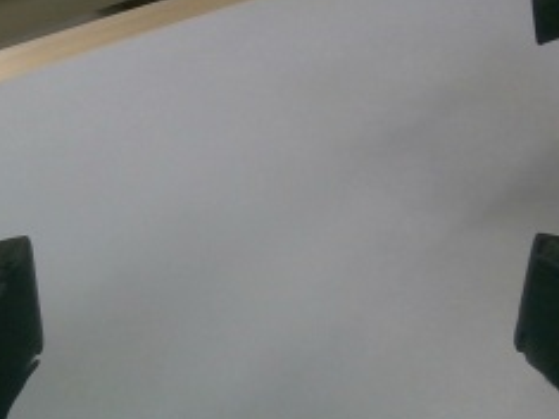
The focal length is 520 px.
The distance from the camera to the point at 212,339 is 8 inches.
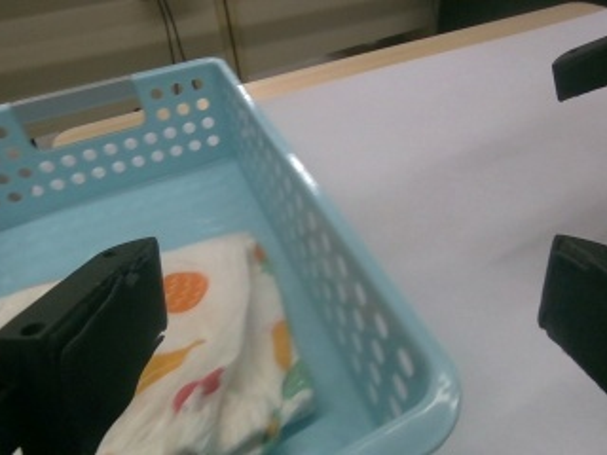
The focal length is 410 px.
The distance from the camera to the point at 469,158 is 13 inches.
